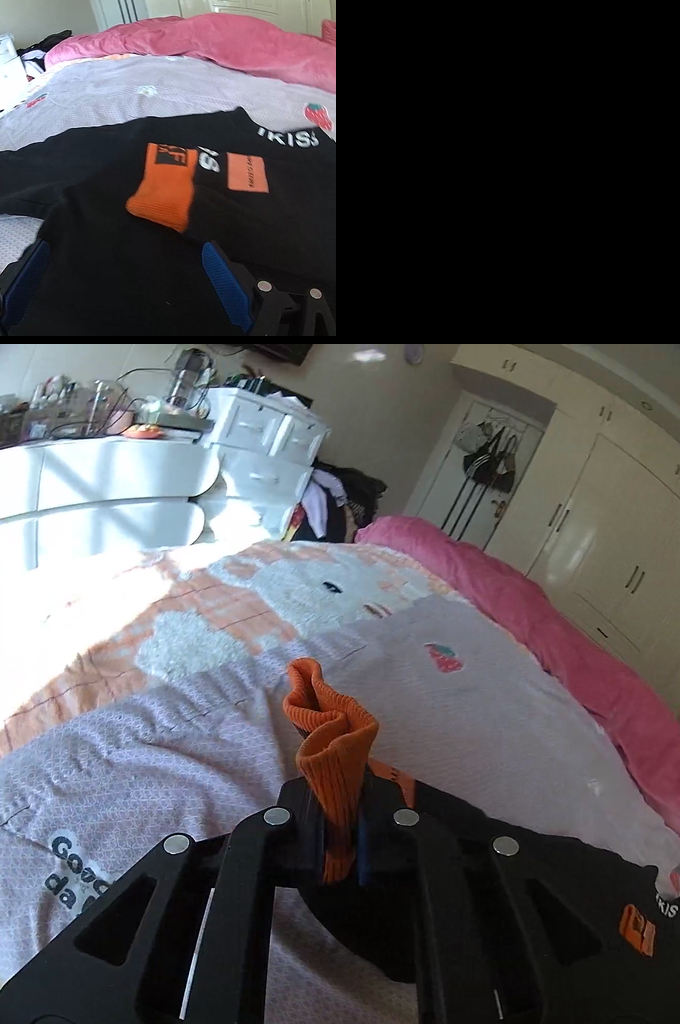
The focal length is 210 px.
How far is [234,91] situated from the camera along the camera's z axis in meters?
0.343

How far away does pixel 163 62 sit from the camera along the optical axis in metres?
0.461

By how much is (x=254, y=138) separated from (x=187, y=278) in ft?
0.590

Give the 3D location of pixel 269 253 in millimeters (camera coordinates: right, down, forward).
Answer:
(78, 59, 130)

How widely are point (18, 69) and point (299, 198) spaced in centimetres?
178.9

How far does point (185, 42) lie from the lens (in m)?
0.508

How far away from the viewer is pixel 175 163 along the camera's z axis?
0.645 feet

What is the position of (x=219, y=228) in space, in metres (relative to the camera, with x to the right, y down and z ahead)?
(0.039, 0.044, 0.145)

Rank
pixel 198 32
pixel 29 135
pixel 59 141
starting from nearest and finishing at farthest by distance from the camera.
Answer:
pixel 59 141, pixel 29 135, pixel 198 32

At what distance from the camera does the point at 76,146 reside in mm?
235

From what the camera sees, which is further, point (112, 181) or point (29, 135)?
point (29, 135)

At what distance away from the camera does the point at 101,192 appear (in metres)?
0.176

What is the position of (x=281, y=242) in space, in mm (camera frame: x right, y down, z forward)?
(90, 53, 134)

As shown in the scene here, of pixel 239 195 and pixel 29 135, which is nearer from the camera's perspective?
pixel 239 195

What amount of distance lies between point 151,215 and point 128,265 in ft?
0.141

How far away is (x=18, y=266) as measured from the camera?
0.065 meters

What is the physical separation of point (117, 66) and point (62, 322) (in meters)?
0.530

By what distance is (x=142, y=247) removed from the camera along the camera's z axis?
5.48 inches

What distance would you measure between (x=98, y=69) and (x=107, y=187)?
0.428 m

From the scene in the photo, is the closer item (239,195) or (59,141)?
(239,195)

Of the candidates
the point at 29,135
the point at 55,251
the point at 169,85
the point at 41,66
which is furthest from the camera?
the point at 41,66

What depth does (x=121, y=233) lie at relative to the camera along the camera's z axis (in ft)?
0.482

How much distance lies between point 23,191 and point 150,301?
17.2 centimetres
